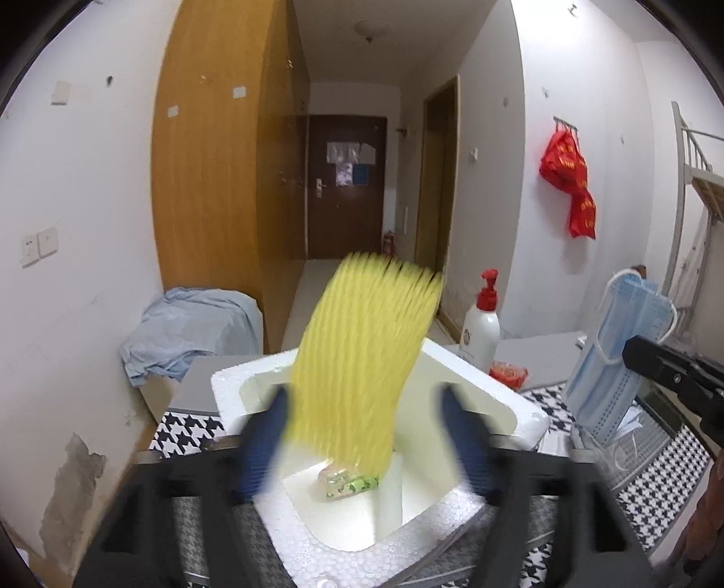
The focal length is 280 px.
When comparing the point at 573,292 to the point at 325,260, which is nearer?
the point at 573,292

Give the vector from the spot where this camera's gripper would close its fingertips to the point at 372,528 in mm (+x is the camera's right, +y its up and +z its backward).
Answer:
(8, -169, -78)

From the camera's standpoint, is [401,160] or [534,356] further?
[401,160]

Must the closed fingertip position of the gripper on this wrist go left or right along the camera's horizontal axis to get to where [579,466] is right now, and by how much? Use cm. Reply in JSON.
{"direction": "right", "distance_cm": 6.4}

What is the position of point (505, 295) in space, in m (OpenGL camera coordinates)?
(0.765, 0.106, -1.374)

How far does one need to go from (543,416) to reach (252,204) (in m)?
1.304

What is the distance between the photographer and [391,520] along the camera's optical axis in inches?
8.47

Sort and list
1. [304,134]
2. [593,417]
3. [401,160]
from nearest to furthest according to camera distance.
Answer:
[593,417] → [304,134] → [401,160]

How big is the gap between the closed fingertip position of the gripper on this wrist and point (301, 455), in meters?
0.169

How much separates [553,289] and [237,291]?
1765mm

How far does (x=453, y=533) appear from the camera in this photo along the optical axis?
90 mm

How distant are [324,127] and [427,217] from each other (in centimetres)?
192.3

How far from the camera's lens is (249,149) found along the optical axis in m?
1.015

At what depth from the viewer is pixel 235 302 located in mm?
1206

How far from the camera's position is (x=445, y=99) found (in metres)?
1.803

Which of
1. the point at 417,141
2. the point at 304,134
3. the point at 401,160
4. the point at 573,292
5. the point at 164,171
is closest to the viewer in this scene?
the point at 164,171

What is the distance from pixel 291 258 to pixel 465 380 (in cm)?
234.5

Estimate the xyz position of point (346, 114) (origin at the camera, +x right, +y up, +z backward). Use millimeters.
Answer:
(-234, 2648, -2985)

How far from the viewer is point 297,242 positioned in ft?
9.097

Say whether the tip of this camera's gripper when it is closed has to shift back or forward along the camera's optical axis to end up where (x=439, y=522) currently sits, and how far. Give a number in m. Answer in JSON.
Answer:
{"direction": "back", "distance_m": 0.036}

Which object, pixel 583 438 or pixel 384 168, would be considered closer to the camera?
pixel 583 438

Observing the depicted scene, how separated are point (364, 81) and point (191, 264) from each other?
11.021ft

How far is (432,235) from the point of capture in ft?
8.968

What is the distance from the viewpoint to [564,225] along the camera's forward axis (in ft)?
3.994

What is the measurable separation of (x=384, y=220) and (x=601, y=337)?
381.9 cm

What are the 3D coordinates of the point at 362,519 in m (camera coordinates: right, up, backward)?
(-0.001, -0.199, -0.217)

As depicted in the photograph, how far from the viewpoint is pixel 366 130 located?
3.113 metres
